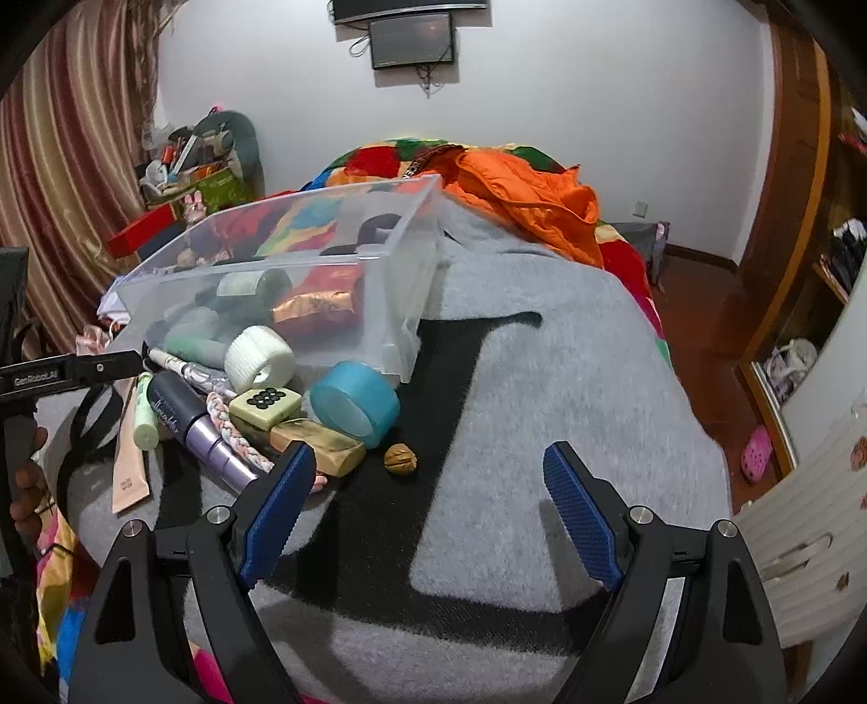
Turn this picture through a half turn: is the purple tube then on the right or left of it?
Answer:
Right.
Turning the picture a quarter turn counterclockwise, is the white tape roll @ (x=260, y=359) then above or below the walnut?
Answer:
Below.
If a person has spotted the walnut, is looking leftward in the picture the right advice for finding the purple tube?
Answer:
Yes.
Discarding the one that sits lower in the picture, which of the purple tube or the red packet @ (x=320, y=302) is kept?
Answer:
The red packet.
